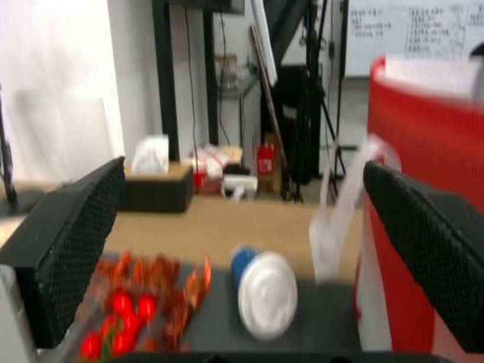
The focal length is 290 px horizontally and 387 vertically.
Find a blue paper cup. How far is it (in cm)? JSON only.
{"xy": [265, 289], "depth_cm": 40.7}
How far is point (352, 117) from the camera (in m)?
2.697
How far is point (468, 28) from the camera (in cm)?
208.8
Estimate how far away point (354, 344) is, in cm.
40.2
